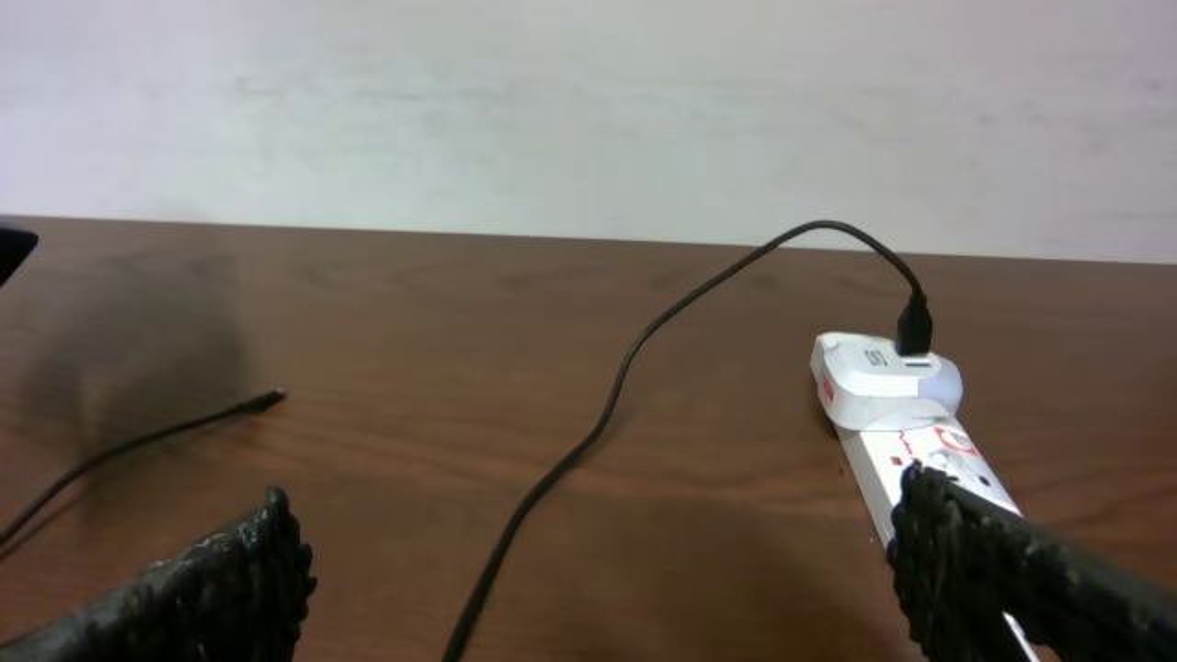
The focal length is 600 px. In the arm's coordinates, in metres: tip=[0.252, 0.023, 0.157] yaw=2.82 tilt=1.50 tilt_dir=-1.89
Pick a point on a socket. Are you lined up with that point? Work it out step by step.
Socket: pixel (914, 433)
Where the gripper would land, going straight down: below the picture
Offset right in the picture: about 0.179 m
Offset up in the picture: about 0.188 m
Picture right, in the arm's axes = (cos(yaw), sin(yaw)) = (cos(2.82), sin(2.82)) = (-0.949, 0.316)
Picture up, in the arm's axes = (-sin(yaw), cos(yaw)) = (-0.316, -0.949)
Move = offset right * picture right + offset up * picture up = 0.179 * (-0.949, 0.316) + 0.188 * (-0.316, -0.949) = (-0.229, -0.122) m
Target = tip + move = (0.252, 0.023) + (-0.229, -0.122) = (0.023, -0.099) m
Length of the move = sqrt((-0.229)^2 + (-0.122)^2) = 0.259 m
Lined up (within 0.02 m)? 0.259 >= 0.02, so no
